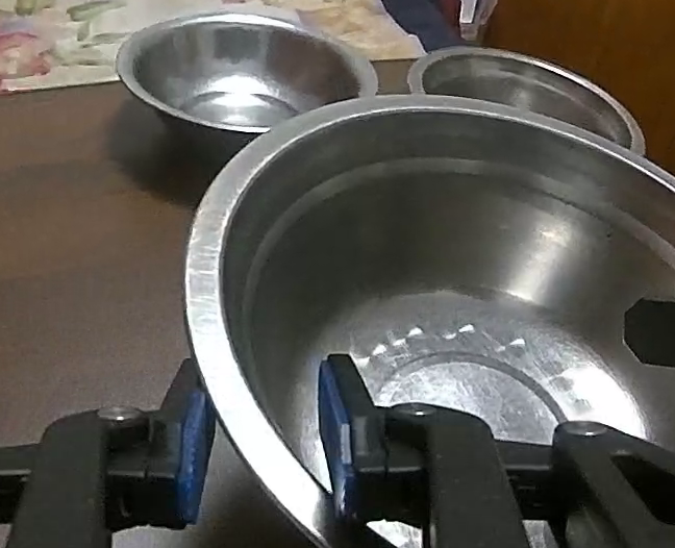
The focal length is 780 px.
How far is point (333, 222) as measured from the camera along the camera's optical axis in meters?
0.222

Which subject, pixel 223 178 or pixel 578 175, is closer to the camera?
pixel 223 178

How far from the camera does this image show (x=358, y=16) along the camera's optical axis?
1.271m

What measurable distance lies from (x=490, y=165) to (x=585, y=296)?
0.052 metres

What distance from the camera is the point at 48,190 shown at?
1.145ft

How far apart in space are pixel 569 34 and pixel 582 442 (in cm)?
181.4

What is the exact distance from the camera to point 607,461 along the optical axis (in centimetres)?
9.2

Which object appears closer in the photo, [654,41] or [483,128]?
[483,128]

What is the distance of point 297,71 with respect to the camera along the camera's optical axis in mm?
434

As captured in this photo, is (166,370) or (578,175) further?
(166,370)

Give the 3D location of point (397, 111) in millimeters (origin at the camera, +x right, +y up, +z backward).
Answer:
(18, 48, -226)

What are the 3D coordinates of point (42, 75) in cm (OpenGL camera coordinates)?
(-40.6, 26.9, -98.9)

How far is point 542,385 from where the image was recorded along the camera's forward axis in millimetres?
226

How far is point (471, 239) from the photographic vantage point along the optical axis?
244 millimetres

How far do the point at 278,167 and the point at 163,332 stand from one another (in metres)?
0.122

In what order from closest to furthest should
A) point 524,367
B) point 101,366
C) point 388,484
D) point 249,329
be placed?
point 388,484, point 249,329, point 524,367, point 101,366

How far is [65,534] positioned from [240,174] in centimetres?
12.8

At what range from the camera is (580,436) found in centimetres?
10.0

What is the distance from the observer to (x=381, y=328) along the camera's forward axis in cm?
22.8

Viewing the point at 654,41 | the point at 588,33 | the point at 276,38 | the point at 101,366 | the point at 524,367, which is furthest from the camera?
the point at 588,33

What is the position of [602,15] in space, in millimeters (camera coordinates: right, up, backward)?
(609, 569, -1615)

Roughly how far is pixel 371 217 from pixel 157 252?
0.437ft

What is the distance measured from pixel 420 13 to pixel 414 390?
47.99 inches
